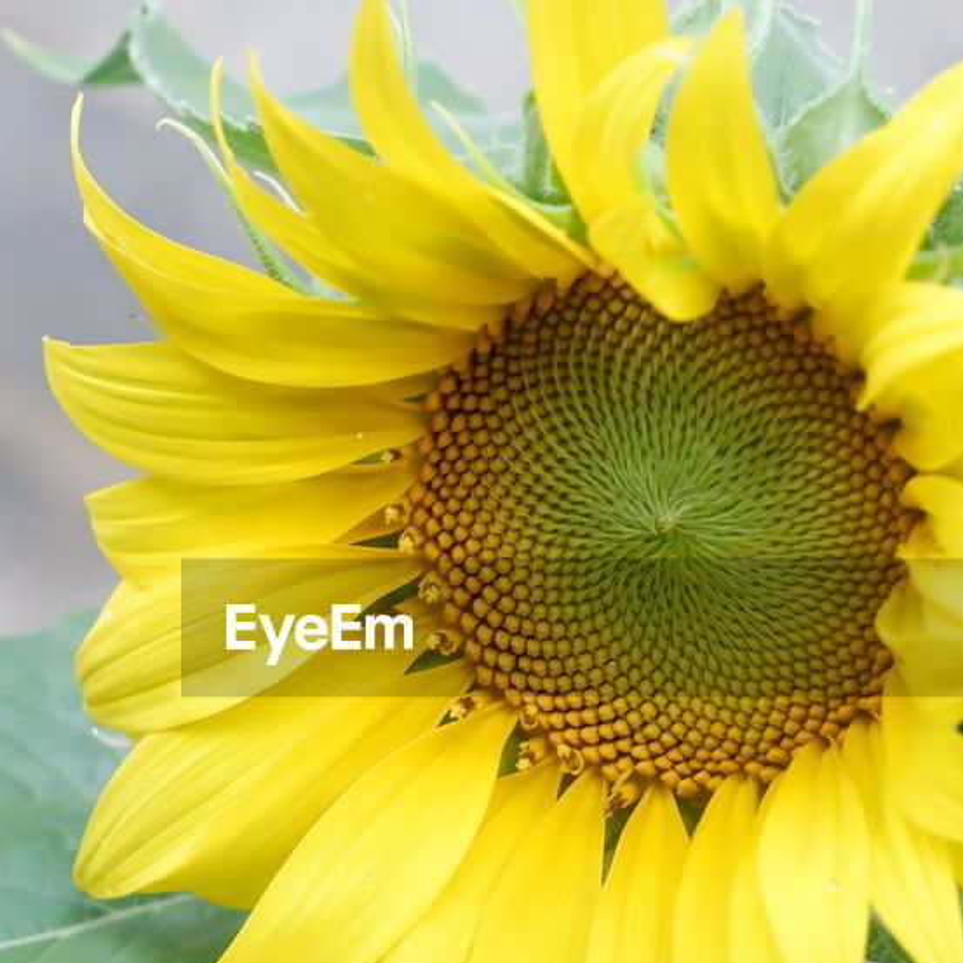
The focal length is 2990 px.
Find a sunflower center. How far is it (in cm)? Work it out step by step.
Location: (660, 530)
Edges: (497, 328), (831, 735)
Apparent size = sqrt((831 - 497)**2 + (735 - 328)**2) = 527 px
Physical size ~ 7.3 cm
Distance = focal length * physical size / apparent size = 2990 * 7.3 / 527 = 41.4 cm
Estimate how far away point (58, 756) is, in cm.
46.0
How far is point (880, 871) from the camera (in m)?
0.363
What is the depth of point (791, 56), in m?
0.387
